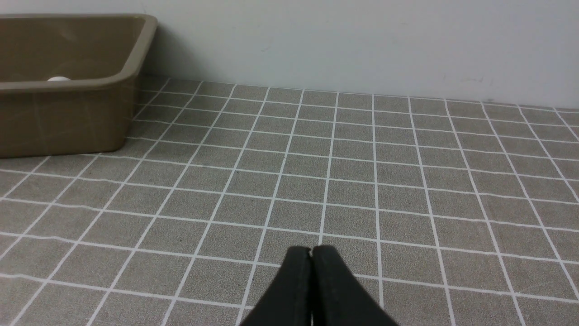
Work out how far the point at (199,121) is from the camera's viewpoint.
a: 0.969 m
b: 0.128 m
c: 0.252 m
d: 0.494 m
d
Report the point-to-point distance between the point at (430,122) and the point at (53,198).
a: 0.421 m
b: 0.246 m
a
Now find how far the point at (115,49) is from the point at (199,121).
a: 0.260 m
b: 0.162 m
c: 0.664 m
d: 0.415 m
b
